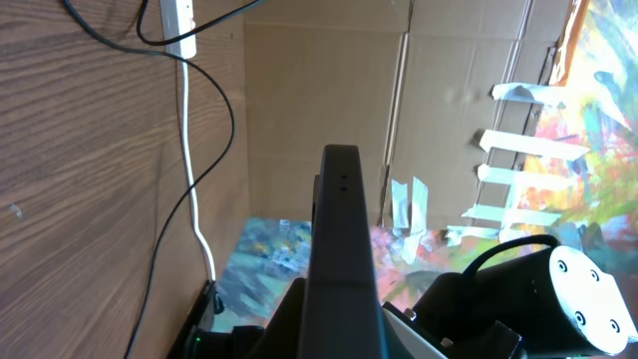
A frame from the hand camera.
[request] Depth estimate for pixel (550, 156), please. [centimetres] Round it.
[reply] 99 cm.
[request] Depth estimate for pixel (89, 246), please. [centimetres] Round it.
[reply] 33 cm.
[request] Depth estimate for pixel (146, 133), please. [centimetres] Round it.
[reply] 43 cm.
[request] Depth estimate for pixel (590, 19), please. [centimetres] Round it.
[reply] 85 cm.
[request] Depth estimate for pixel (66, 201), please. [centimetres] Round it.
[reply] 30 cm.
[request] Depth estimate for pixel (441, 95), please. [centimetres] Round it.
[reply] 94 cm.
